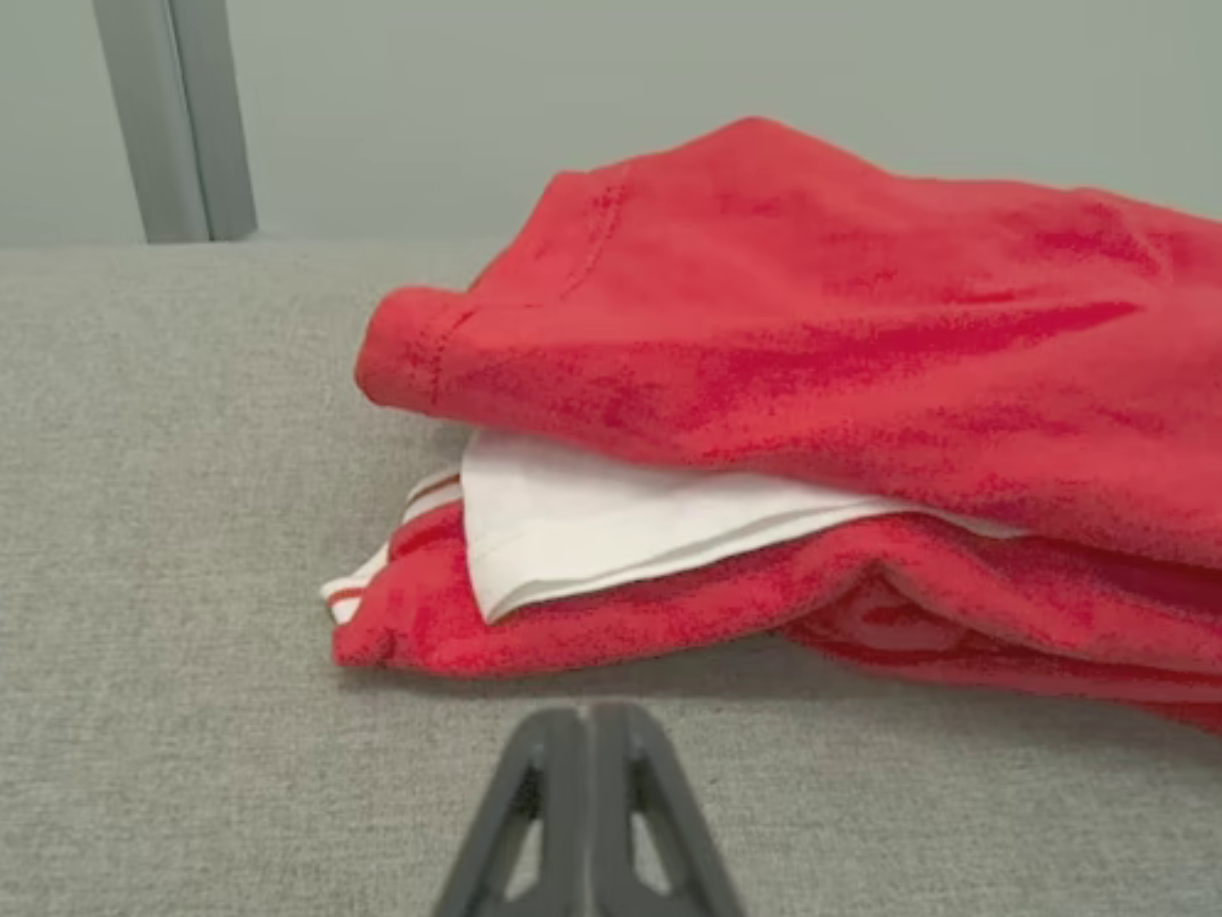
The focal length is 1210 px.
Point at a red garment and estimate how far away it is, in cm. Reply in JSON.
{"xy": [1073, 367], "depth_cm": 21.9}
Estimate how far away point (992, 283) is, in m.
0.245
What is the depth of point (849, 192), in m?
0.269
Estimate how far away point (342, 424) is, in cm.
31.9
